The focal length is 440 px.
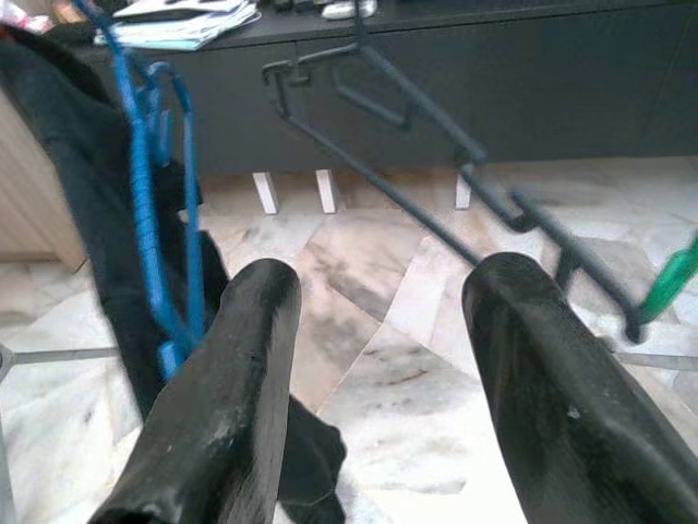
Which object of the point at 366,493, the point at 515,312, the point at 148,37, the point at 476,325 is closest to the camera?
the point at 515,312

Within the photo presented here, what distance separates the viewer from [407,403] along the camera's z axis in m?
0.872

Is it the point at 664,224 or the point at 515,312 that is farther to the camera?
the point at 664,224

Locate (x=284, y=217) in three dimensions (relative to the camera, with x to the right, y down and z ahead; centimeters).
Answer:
(-19.9, -14.3, 132.0)

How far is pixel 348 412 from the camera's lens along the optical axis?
87.5cm

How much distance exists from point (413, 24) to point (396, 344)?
65.7 centimetres

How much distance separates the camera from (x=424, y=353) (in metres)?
0.948

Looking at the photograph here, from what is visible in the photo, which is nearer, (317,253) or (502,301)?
(502,301)

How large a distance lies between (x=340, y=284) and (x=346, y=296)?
4.4 cm

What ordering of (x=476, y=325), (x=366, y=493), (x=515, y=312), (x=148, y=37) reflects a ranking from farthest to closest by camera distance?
(x=148, y=37) → (x=366, y=493) → (x=476, y=325) → (x=515, y=312)

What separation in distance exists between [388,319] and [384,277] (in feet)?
0.423

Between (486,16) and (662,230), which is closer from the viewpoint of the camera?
(486,16)

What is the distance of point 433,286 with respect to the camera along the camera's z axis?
1068 mm

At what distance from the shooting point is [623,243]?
1089 mm

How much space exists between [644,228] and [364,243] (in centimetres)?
71.8

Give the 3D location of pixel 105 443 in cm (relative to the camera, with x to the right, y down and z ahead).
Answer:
(-50.3, 36.4, 89.2)

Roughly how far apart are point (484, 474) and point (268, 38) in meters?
0.924

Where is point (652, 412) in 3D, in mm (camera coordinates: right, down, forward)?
(49, 24, 72)

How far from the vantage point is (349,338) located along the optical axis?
3.264 feet

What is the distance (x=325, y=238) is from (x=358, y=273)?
0.170m

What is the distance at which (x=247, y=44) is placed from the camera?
89.9 centimetres

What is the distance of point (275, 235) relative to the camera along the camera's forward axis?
1.269 meters

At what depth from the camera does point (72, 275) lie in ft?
4.199
